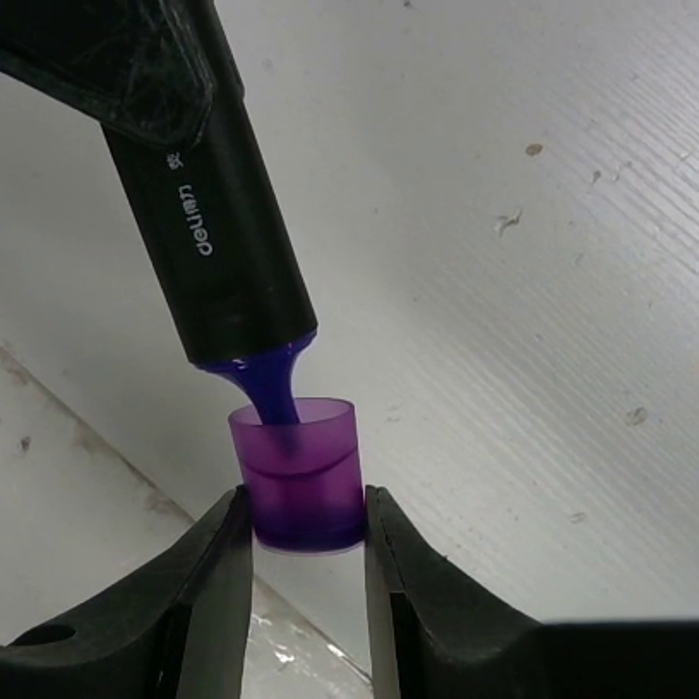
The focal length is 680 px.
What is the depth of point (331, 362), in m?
0.278
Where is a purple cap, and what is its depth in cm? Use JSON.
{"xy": [302, 470], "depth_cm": 13.4}
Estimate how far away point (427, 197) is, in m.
0.259
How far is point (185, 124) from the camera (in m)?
0.109
